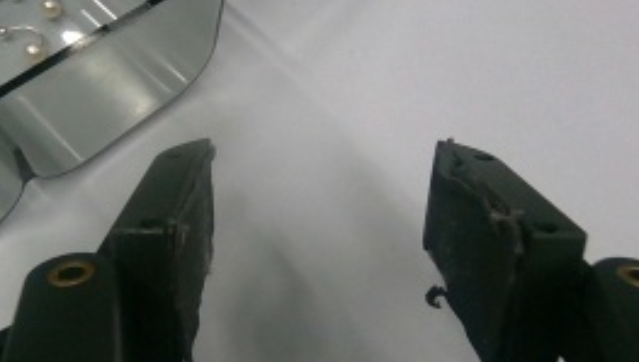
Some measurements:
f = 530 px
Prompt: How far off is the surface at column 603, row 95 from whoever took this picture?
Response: 20 centimeters or so.

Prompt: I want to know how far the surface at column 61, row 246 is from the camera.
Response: Roughly 12 centimeters from the viewpoint.

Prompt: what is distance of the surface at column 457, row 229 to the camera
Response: I'd say 9 centimeters.

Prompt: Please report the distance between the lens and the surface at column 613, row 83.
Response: About 20 centimeters.

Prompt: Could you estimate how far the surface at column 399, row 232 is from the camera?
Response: I'd estimate 15 centimeters.

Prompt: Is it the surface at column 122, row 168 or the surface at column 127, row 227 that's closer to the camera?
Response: The surface at column 127, row 227 is closer to the camera.

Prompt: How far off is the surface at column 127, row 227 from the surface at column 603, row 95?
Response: It's about 18 centimeters.

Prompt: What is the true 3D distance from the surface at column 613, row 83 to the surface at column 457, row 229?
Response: Close to 15 centimeters.

